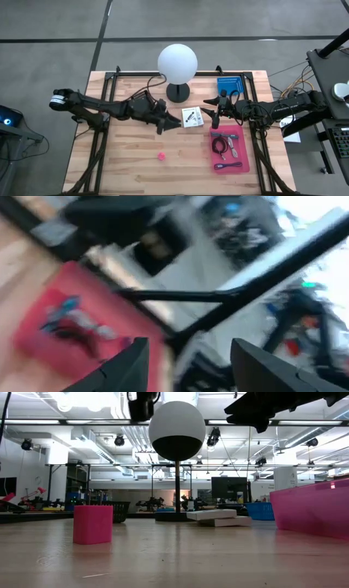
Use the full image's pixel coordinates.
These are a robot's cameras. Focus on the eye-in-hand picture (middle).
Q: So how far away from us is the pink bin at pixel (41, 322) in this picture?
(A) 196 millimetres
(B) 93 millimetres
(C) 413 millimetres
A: (C)
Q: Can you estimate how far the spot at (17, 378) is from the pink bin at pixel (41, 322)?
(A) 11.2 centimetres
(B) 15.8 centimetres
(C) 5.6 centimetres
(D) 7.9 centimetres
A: (A)
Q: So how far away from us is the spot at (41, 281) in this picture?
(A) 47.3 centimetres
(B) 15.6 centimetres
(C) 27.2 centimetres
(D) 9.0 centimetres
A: (A)
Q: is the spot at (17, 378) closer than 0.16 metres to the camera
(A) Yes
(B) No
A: (B)
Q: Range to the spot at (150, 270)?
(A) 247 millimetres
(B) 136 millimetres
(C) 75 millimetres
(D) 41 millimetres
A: (A)
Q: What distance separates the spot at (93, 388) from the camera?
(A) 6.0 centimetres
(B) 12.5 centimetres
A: (A)
